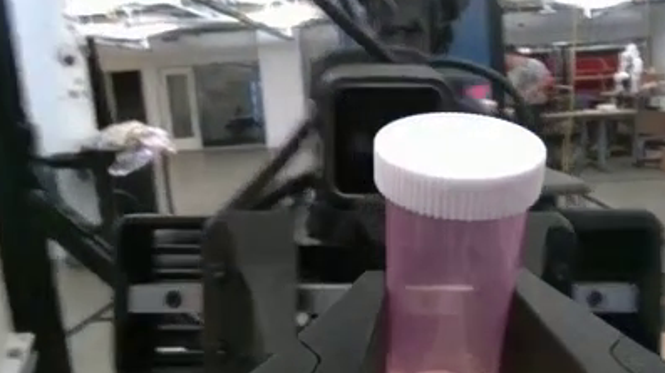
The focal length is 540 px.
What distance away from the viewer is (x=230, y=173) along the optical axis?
4772mm

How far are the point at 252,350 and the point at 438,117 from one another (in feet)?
0.33

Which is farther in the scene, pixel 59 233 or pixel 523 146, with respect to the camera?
pixel 59 233

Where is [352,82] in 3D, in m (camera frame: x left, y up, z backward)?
(-0.007, 0.036, -0.190)

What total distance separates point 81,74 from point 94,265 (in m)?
3.99

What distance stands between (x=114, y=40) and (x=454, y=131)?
18.022ft

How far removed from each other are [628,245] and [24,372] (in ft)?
1.71

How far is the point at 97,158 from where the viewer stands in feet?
12.39

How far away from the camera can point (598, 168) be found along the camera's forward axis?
5.61 m

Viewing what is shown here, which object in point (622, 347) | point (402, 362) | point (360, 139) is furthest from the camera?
point (360, 139)

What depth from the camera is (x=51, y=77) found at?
3.98m

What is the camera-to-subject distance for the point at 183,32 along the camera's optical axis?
504.1cm

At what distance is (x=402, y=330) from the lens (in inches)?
3.53

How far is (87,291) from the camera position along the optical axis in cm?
353.5

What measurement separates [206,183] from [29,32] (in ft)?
5.25

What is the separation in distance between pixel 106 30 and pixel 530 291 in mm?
5517

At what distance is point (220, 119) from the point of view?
5.21 metres

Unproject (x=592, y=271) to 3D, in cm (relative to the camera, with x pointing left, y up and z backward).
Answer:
(-9.1, -3.0, -18.1)

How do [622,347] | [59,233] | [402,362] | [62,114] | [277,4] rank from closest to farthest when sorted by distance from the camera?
[622,347]
[402,362]
[59,233]
[62,114]
[277,4]

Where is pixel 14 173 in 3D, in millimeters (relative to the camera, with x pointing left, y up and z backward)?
(272, 11, -492)

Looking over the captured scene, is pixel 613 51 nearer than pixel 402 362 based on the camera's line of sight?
No

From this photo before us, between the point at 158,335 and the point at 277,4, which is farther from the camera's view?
the point at 277,4

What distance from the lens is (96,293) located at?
11.448 feet
